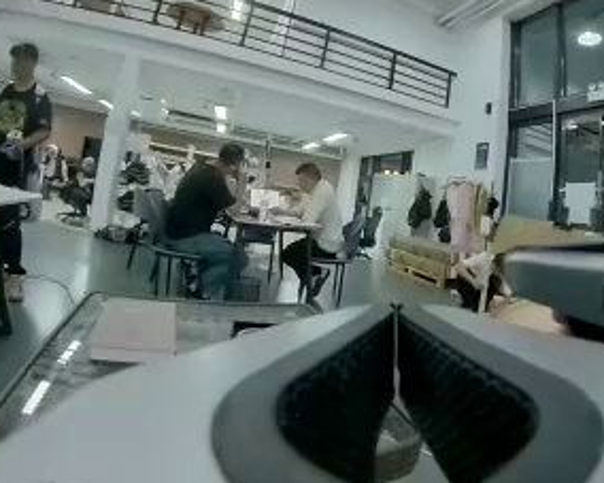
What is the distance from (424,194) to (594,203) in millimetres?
2981

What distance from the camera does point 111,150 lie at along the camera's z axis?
12.545ft

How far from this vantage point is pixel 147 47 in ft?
12.023

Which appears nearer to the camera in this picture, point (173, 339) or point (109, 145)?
point (173, 339)

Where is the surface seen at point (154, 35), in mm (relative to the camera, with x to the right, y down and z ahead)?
(-2078, -2514, 3603)

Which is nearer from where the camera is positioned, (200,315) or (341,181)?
(200,315)

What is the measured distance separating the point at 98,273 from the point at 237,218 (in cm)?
145.8

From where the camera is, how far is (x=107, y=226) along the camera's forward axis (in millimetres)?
3918

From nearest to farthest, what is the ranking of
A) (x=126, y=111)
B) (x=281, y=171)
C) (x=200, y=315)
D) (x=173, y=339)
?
1. (x=173, y=339)
2. (x=200, y=315)
3. (x=126, y=111)
4. (x=281, y=171)

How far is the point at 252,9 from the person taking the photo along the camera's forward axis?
408.4 centimetres

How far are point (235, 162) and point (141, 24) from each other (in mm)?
2916

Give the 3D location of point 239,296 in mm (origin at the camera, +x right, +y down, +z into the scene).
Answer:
(-454, 403, 2441)

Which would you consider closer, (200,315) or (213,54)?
(200,315)

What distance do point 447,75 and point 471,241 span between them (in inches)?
124.29

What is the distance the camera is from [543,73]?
11.356 feet

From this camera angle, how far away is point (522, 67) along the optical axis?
12.611 ft

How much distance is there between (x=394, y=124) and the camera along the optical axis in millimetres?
5010

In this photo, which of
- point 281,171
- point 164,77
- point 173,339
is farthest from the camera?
point 281,171

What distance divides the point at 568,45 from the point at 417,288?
4126mm

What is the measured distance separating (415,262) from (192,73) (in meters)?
4.028

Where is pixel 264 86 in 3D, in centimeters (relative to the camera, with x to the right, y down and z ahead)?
(-59.4, -210.4, 416.6)

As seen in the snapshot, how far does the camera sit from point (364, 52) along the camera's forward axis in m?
4.495

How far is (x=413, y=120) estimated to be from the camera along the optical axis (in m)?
4.824
